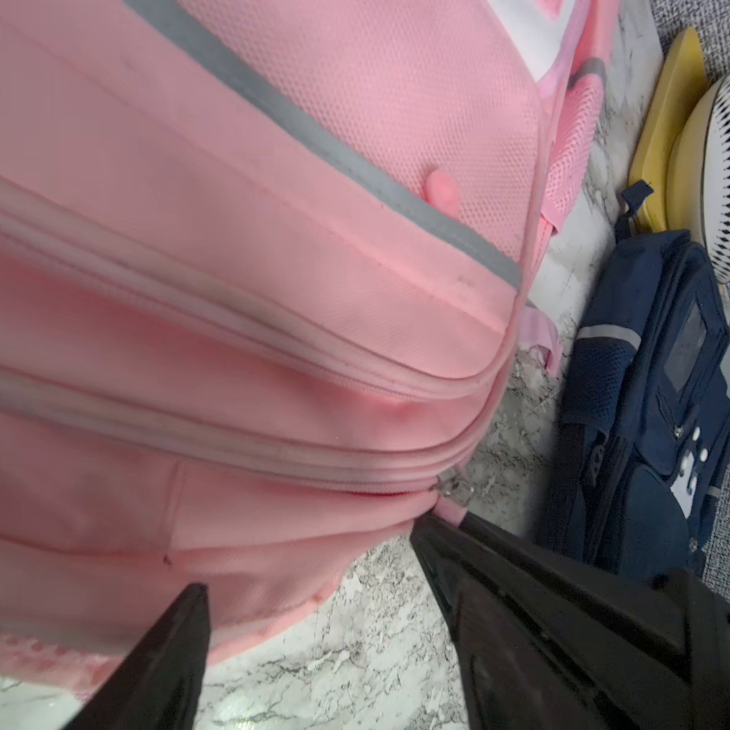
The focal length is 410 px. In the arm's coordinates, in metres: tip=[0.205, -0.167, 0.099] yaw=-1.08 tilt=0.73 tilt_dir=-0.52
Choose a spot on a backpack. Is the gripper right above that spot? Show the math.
Backpack: at (137, 254)
Spot straight below the gripper: (247, 534)
Error right in the image ≈ -0.030 m
Error up in the image ≈ 0.074 m
Image right, in the arm's axes = (cos(yaw), sin(yaw)) = (cos(-1.08), sin(-1.08)) = (0.471, -0.882)
Image up, in the arm's axes = (-sin(yaw), cos(yaw)) = (0.882, 0.471)
Move = error right × image right + error up × image up = -0.030 × (0.471, -0.882) + 0.074 × (0.882, 0.471) = (0.051, 0.061) m
Target = tip + move = (0.205, -0.167) + (0.051, 0.061) = (0.256, -0.106) m
Distance to move = √(0.051² + 0.061²) = 0.080 m
Lined up (within 0.02 m)? 0.080 ≥ 0.02, so no
